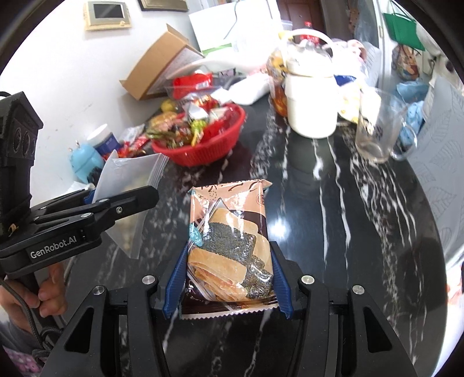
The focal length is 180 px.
(1) Is it wrong to say that the brown seaweed-roll snack packet at pixel 229,262 sits left of the white jug at pixel 311,88 from the camera's point of view?
Solution: No.
(2) If only the left half of the picture were blacked out, would the frosted plastic bag at pixel 121,174 be mostly blacked out too?
Solution: Yes.
